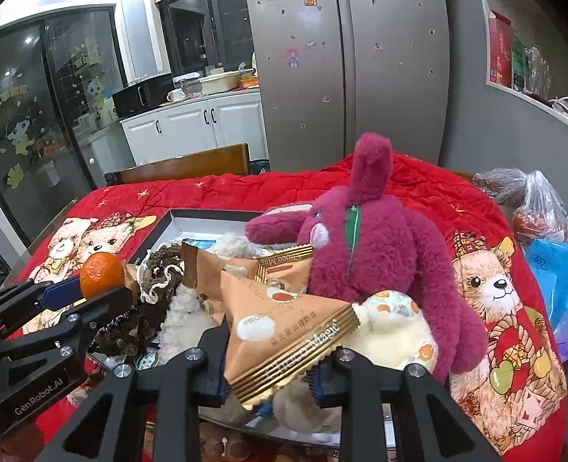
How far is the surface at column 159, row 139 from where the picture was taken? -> around 163.3 centimeters
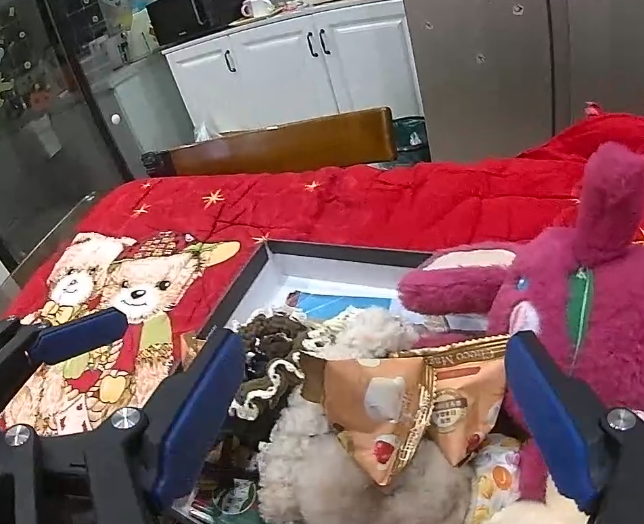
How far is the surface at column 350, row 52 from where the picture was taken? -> around 149.7 centimeters
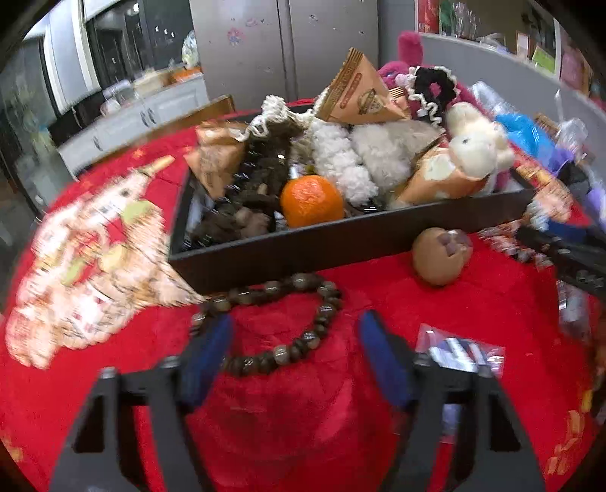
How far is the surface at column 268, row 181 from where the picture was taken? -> around 14.8 centimeters
